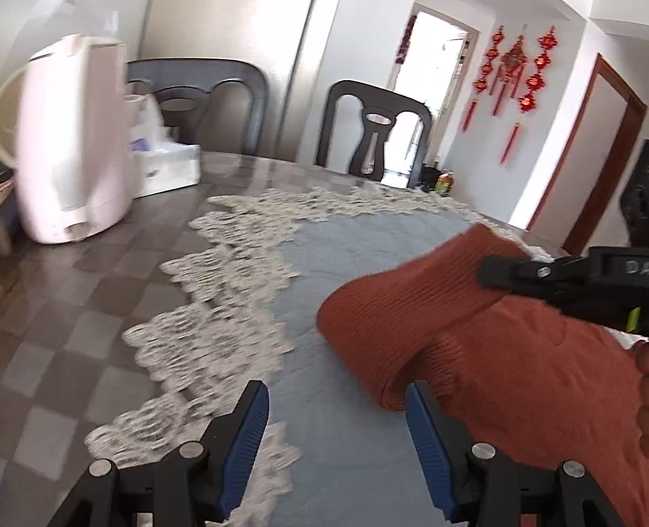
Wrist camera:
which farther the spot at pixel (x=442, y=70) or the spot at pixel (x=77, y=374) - The spot at pixel (x=442, y=70)
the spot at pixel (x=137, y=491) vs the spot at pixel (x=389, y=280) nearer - The spot at pixel (x=137, y=491)
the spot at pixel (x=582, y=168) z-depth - 2.098 m
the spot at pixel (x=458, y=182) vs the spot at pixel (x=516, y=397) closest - The spot at pixel (x=516, y=397)
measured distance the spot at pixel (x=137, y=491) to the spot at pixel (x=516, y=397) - 0.252 m
